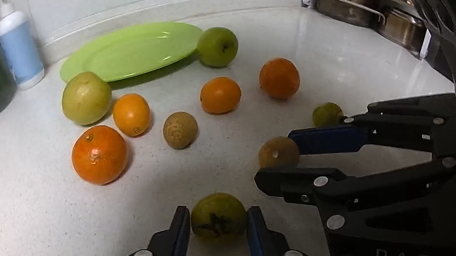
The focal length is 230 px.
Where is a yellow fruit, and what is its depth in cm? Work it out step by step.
Pixel: (181, 124)
Edge pixels: (167, 142), (193, 117)
Span in the image = √((193 − 167)² + (142 − 117)²) = 36 px
Real span ≈ 2.7 cm
Distance from the camera = focal length × real span / span in the image = 230 × 2.7 / 36 = 17.2 cm
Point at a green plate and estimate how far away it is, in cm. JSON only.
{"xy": [135, 49], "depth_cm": 31.8}
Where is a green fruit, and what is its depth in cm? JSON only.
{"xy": [217, 45], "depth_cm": 24.1}
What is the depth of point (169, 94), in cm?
23.1
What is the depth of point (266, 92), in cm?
21.6
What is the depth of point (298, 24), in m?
0.431
